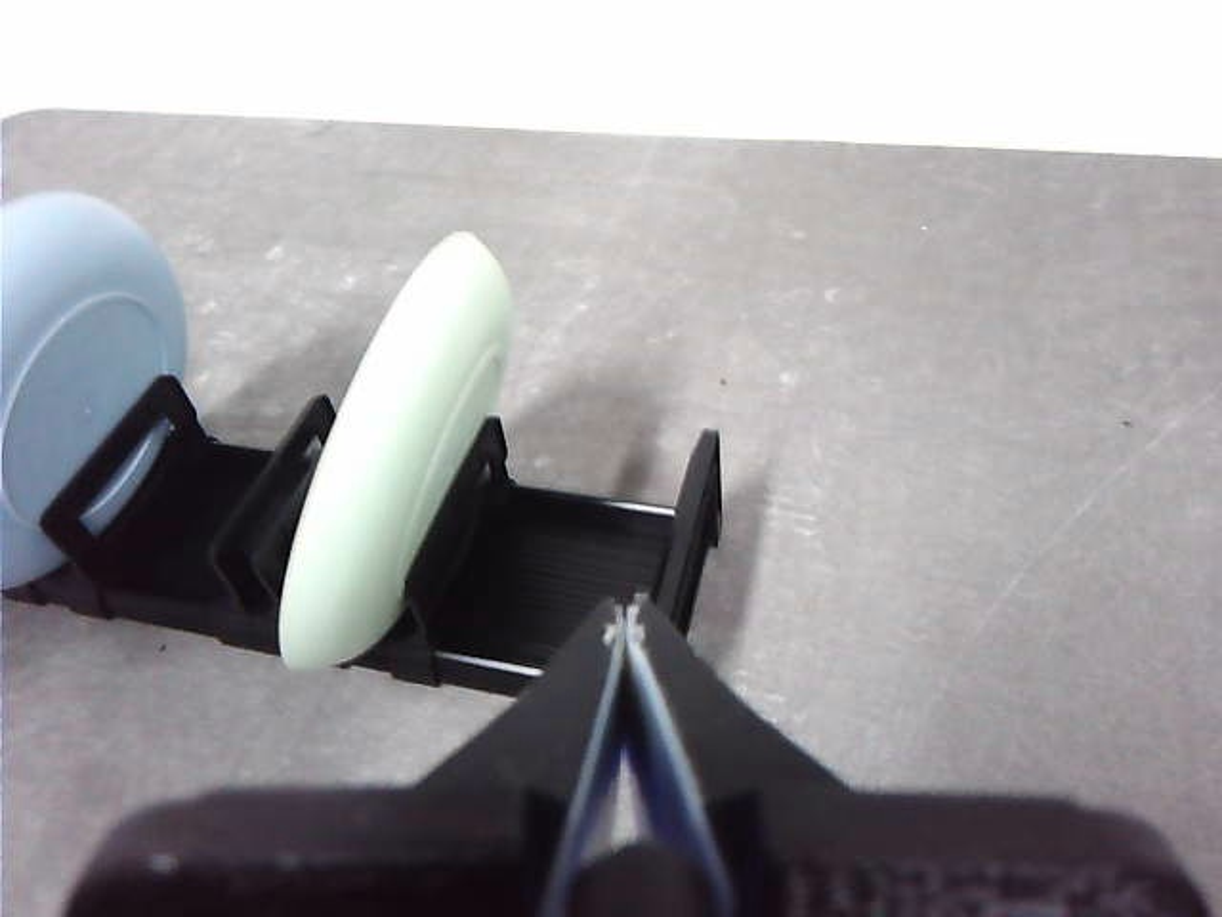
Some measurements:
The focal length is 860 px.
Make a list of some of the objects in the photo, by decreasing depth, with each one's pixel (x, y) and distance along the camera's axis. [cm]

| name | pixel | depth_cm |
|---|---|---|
| black dish rack | [505, 572] | 44.9 |
| light blue plate | [92, 312] | 40.0 |
| light green plate | [417, 402] | 29.6 |

